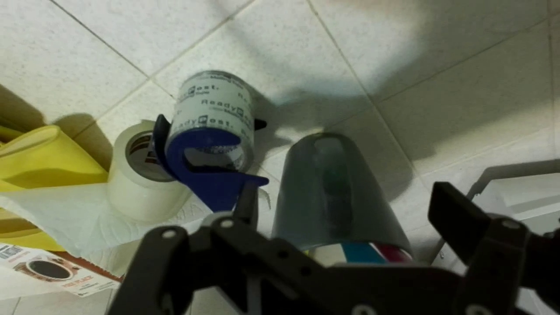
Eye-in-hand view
- viewer distance to the spot at pixel 376,152 (m): 0.273
- the spot at pixel 263,111 vs the spot at pixel 285,272 depth delta (m): 0.147
- farther item, the spot at pixel 521,21 vs the spot at pixel 195,249: spot at pixel 521,21
- greater camera distance (the spot at pixel 6,92, the spot at pixel 225,221): spot at pixel 6,92
